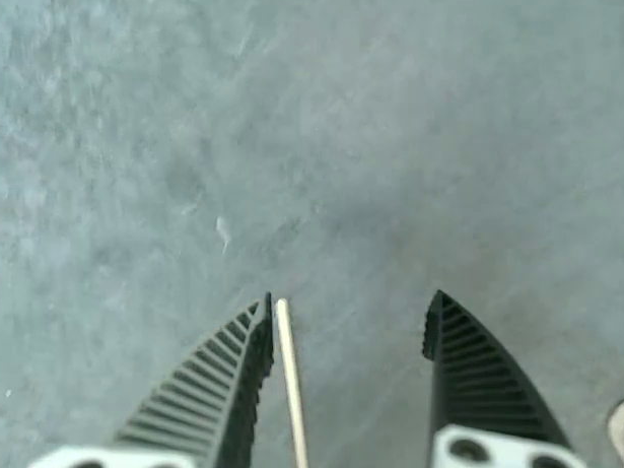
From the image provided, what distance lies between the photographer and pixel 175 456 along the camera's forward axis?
0.07m

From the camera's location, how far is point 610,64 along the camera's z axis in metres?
0.27

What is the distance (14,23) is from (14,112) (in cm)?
4.2

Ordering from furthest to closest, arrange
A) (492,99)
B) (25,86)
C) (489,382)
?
(492,99) > (25,86) > (489,382)

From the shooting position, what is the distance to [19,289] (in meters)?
0.24

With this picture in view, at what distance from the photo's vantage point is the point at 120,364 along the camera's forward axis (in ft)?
0.82

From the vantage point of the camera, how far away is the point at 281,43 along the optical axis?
24.1 cm

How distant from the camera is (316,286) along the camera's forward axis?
0.852 ft

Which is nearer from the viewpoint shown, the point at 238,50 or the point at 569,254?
the point at 238,50

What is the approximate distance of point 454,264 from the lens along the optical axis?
0.891 ft

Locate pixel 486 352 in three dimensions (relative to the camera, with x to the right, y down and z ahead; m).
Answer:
(0.039, 0.026, 0.102)

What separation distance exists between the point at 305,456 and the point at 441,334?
0.650 feet

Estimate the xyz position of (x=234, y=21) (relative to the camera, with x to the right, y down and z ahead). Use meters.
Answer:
(-0.040, -0.109, 0.237)

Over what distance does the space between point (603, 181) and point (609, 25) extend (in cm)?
9.1

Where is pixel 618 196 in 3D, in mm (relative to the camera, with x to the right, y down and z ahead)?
(188, -23, 283)

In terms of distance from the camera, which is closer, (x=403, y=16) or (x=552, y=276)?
(x=403, y=16)

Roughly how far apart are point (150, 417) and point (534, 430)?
68mm

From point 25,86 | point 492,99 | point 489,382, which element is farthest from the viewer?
point 492,99

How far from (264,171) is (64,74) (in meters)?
0.11

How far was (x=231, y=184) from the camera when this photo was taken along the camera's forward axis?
246 mm

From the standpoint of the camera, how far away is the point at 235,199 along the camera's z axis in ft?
0.81

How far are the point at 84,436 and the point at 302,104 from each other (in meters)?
0.22

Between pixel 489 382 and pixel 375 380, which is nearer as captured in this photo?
pixel 489 382
